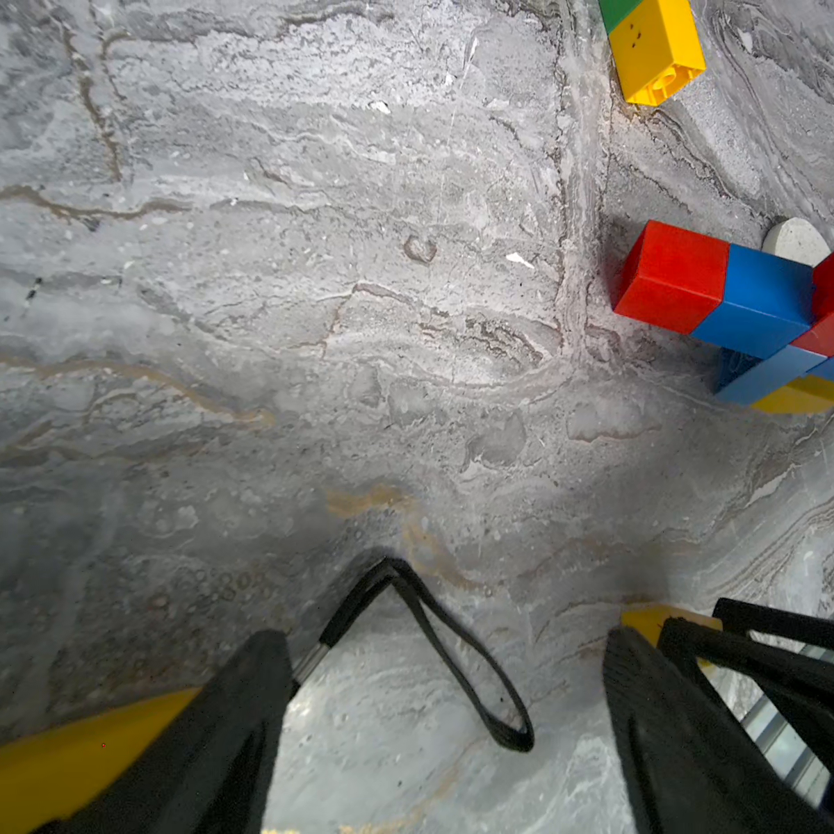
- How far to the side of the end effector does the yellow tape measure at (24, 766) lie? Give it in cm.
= left by 8.5
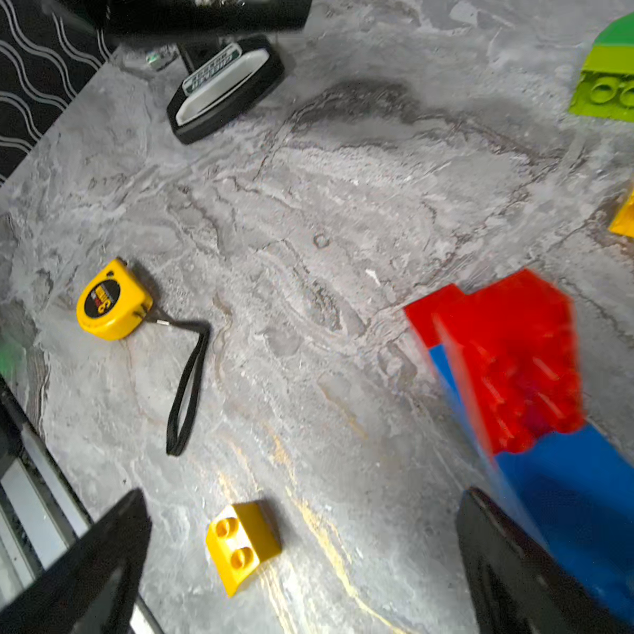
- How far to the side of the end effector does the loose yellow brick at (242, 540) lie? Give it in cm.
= left by 3.4
